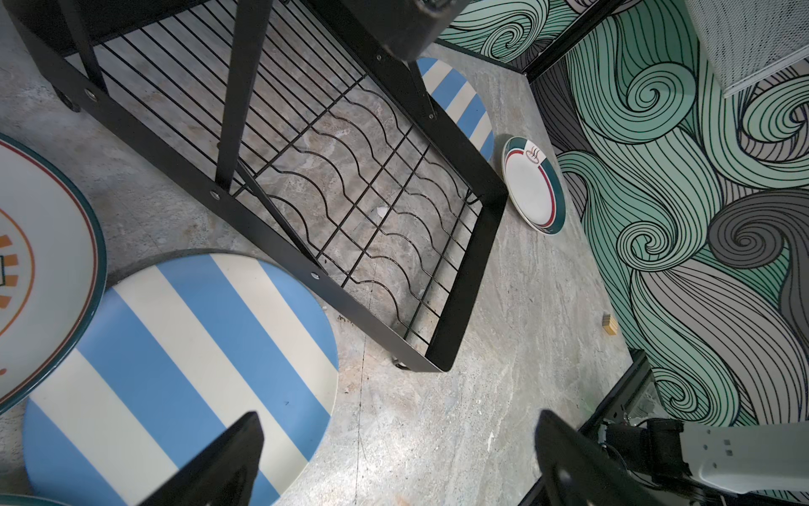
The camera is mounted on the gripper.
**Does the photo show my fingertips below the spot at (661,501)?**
no

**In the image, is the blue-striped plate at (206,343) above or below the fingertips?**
above

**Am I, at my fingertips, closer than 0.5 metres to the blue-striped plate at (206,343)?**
yes

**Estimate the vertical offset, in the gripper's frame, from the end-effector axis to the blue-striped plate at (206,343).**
0.076 metres down

